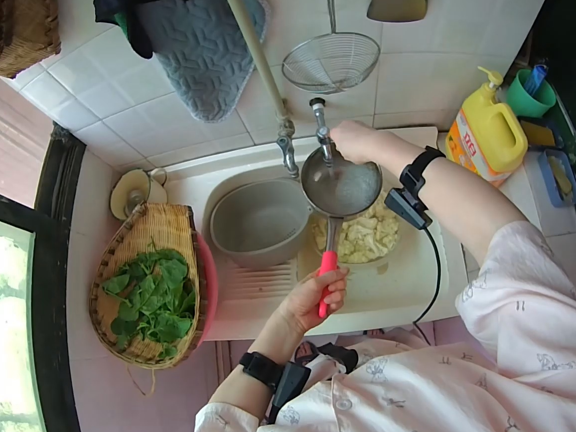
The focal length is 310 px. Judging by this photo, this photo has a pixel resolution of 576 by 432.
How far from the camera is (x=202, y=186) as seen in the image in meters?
0.793

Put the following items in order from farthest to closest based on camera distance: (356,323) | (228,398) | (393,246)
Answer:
(393,246) > (356,323) > (228,398)

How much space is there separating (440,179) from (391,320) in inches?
15.68

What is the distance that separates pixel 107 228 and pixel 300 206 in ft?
1.757

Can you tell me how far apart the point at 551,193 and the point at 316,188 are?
1.645 feet

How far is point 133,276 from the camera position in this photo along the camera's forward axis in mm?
645

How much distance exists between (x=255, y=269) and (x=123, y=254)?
1.092ft

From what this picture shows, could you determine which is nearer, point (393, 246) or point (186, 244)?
point (186, 244)

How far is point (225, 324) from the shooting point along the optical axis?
68.5 cm

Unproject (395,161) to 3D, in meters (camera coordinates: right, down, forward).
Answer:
(0.138, -0.072, 0.376)

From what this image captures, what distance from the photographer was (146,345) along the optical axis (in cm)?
57.2

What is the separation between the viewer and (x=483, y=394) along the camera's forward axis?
0.589 ft

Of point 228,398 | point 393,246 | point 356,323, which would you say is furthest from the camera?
point 393,246

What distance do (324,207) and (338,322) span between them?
24.8 centimetres

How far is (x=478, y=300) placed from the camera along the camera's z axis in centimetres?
24.2

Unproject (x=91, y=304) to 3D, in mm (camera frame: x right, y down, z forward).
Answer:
(-466, 194, 589)

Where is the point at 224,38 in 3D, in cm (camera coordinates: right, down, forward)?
(-10.4, -27.9, 41.3)

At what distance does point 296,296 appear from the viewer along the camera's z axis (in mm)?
447

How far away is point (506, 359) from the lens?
0.666ft

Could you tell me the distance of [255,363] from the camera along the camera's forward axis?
0.388 m

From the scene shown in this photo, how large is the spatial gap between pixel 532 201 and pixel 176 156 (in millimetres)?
854
